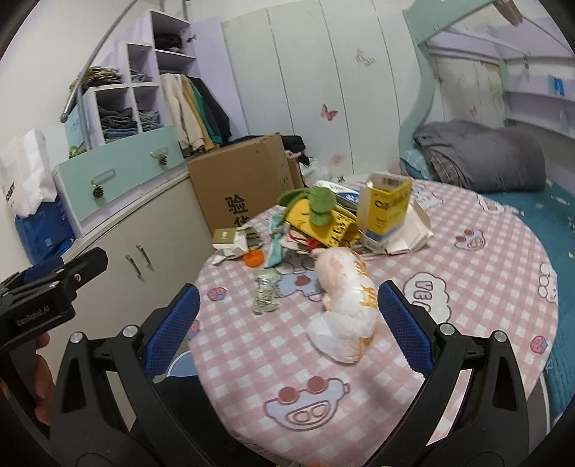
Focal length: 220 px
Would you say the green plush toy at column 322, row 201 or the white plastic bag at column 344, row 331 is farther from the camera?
the green plush toy
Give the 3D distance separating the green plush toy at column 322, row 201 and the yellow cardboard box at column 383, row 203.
3 inches
